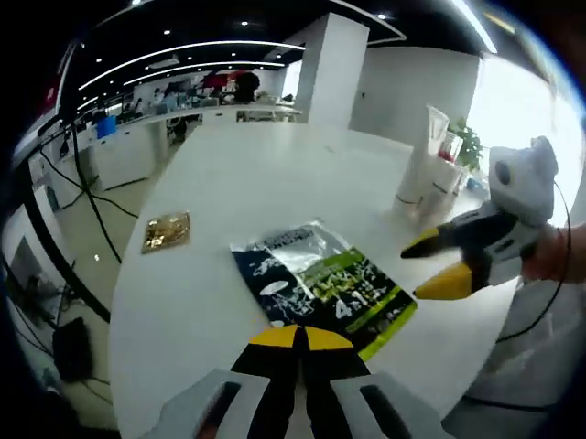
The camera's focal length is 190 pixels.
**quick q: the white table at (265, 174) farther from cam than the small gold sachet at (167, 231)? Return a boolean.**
true

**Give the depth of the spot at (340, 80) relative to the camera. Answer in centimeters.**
199.0cm, roughly.

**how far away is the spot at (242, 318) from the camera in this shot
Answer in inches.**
5.4in, roughly.

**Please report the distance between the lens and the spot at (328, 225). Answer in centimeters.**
Maybe 24.0cm.

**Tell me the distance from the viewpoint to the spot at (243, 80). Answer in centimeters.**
Approximately 280.5cm.

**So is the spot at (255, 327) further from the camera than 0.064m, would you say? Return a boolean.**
true

